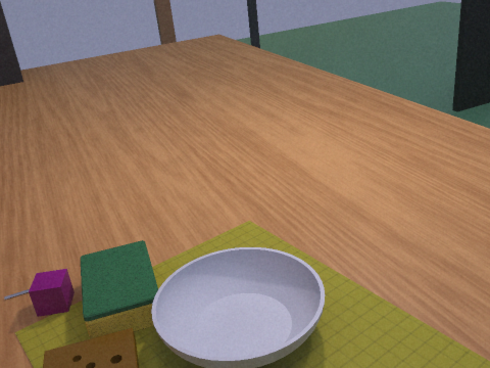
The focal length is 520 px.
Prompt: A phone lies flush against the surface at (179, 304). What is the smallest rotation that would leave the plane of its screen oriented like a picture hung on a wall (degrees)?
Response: 44°

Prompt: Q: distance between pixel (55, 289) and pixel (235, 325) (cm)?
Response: 18 centimetres

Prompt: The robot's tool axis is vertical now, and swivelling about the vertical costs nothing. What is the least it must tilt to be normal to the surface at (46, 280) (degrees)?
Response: 0°

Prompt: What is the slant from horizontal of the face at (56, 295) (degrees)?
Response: 90°

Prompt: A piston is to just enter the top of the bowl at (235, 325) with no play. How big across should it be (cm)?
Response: 14 centimetres

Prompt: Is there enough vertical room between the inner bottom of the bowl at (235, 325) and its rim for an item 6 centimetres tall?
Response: no

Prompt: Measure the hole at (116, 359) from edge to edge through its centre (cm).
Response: 1 centimetre

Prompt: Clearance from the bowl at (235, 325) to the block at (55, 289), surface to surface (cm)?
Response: 10 centimetres

